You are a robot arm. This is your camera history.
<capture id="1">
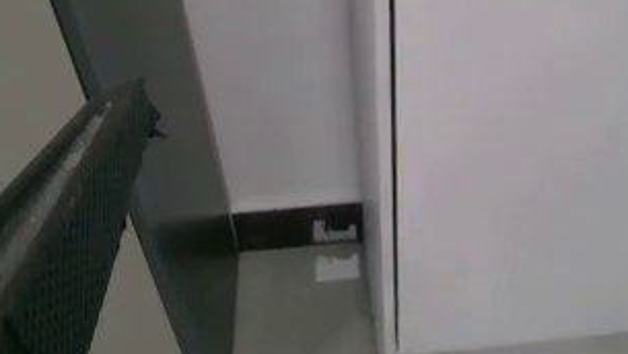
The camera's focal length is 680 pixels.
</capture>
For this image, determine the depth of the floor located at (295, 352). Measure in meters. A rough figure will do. 0.75
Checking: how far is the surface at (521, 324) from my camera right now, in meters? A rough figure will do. 0.58
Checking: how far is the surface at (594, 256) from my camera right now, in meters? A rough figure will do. 0.52
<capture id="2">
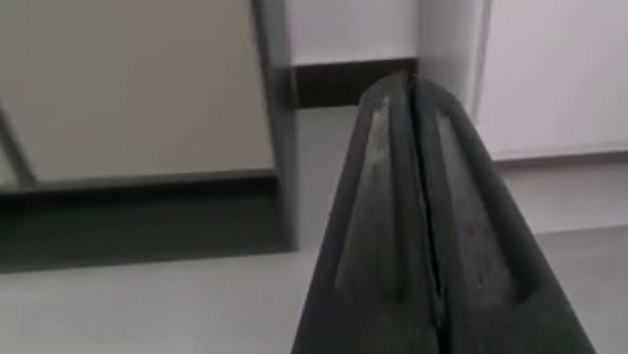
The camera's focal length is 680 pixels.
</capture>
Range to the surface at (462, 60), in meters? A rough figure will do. 0.57
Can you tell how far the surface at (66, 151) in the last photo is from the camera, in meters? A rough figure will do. 0.59
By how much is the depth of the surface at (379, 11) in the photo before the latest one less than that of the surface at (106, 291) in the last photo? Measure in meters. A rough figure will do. 0.34
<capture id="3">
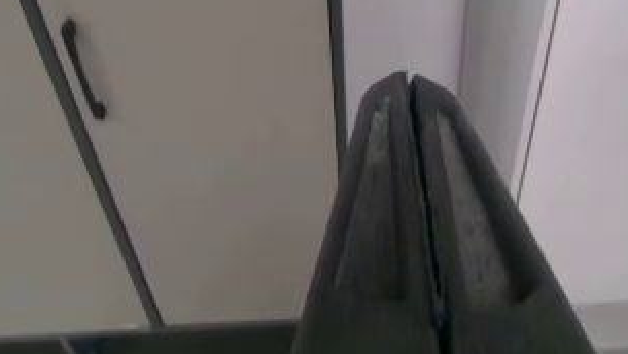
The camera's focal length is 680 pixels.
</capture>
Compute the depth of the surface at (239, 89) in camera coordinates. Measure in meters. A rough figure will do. 0.56
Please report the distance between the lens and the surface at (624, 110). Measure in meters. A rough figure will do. 0.59
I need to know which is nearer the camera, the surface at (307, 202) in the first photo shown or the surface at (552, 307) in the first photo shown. surface at (552, 307) in the first photo shown
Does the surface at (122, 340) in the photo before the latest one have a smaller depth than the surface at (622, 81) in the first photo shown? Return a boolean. False
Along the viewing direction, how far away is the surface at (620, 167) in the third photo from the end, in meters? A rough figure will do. 0.45
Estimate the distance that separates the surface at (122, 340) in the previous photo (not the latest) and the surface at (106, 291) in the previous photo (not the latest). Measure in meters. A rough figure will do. 0.06
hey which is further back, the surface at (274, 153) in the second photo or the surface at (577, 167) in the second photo surface at (577, 167) in the second photo
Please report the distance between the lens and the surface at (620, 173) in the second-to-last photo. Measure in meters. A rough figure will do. 0.72
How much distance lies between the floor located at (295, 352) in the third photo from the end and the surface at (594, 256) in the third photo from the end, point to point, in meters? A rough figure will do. 0.36
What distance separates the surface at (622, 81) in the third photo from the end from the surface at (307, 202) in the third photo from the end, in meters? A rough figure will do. 0.46
